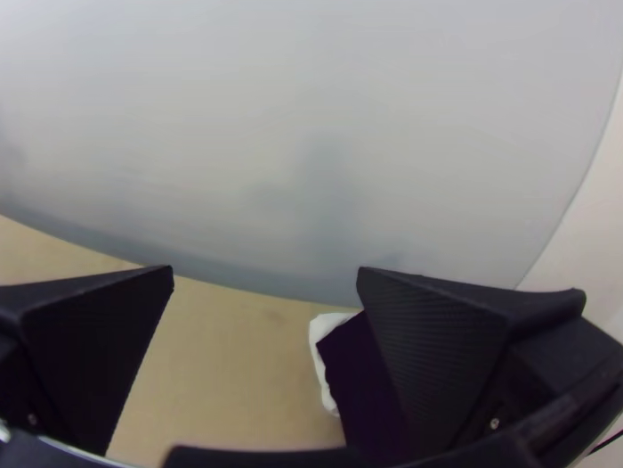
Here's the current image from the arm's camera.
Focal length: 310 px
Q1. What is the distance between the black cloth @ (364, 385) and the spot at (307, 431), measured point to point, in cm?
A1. approximately 10.7 centimetres

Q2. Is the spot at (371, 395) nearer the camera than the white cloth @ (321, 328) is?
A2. yep

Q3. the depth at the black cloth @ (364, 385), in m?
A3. approximately 0.335 metres

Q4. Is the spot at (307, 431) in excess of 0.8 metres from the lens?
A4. nope

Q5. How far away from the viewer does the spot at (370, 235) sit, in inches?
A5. approximately 22.9 inches

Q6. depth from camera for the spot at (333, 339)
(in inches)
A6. approximately 16.1 inches

